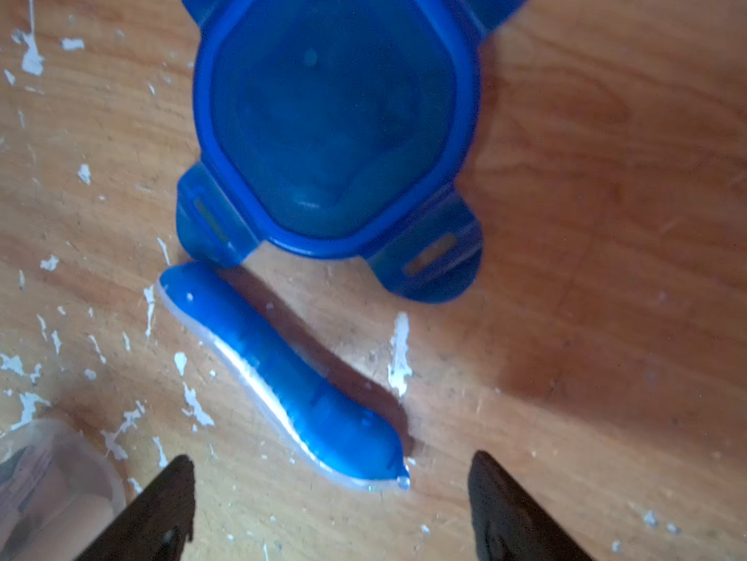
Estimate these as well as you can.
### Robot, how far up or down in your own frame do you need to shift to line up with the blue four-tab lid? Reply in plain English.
In the wrist view, the vertical jog that puts the tool tip in line with the blue four-tab lid is 9.3cm up.

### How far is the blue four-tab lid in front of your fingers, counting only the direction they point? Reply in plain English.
The blue four-tab lid lies ahead of the gripper tips, along the gripper axis, by 5.4cm.

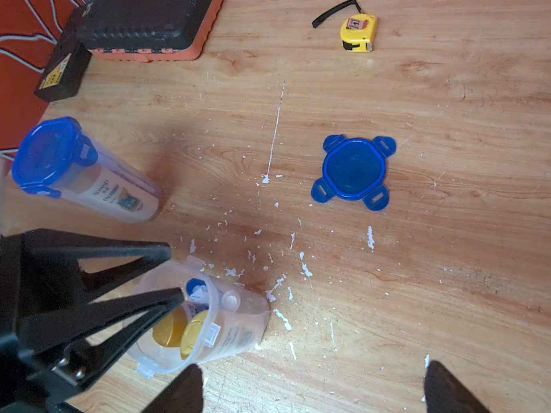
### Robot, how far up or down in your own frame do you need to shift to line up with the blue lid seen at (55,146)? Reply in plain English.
In the wrist view, the vertical jog that puts the tool tip in line with the blue lid seen at (55,146) is 2.6cm up.

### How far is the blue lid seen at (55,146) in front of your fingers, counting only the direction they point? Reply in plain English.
The blue lid seen at (55,146) lies ahead of the gripper tips, along the gripper axis, by 24.2cm.

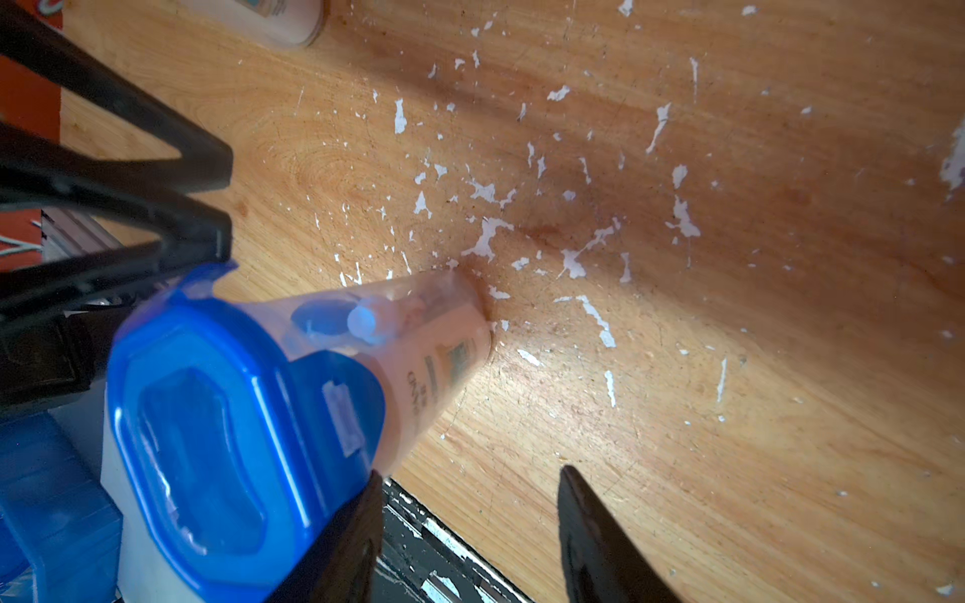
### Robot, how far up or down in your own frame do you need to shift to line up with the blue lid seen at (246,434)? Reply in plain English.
In the wrist view, the vertical jog that puts the tool tip in line with the blue lid seen at (246,434) is 2.6cm up.

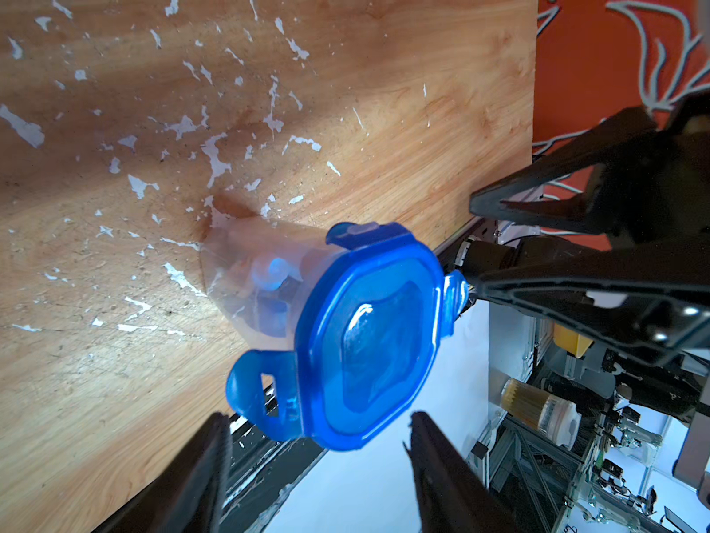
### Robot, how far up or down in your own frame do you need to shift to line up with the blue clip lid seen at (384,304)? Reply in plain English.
In the wrist view, the vertical jog that puts the tool tip in line with the blue clip lid is 2.3cm up.

